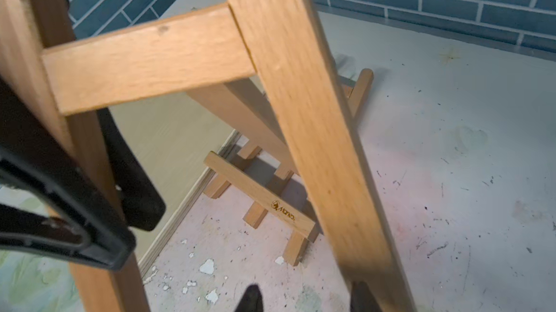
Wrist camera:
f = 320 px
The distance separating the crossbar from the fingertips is 3 inches.
